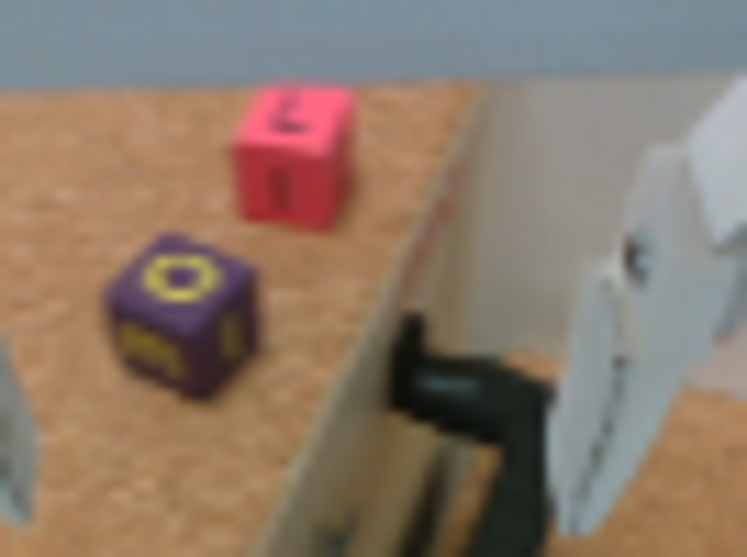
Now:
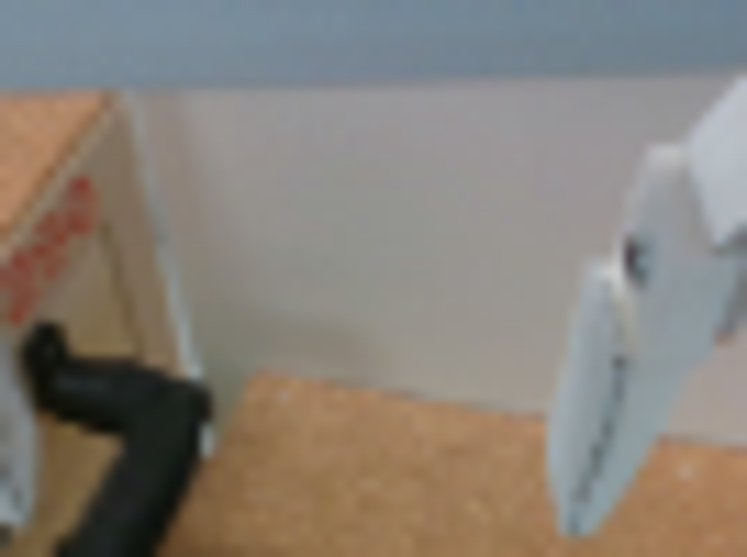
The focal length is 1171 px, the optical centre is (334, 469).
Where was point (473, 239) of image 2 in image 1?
out of view
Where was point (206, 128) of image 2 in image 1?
[533, 101]
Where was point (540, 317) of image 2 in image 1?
out of view
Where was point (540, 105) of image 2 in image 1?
out of view
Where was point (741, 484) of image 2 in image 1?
out of view
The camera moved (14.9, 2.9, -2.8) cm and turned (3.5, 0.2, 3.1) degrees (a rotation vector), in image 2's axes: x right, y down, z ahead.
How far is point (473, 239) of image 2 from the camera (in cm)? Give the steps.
In image 1: out of view, so can't triangulate
Depth ~ 60.9 cm
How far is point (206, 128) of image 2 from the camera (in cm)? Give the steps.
In image 1: (533, 101)
Lens distortion: small
Without the rotation = (533, 101) rotated by (-3.5, -0.2, -3.1) degrees = (507, 169)
Disparity in x = 507 - 206 = 301 px
Pixels from centre = 507 - 334 = 173 px
Depth = (focal length * move right - pixels from centre * move ahead) / disparity = (1171 * 14.9 - 173 * (-2.8)) / 301 = (17447.9 - (-484.4)) / 301 = 17932.3 / 301 = 59.6 cm
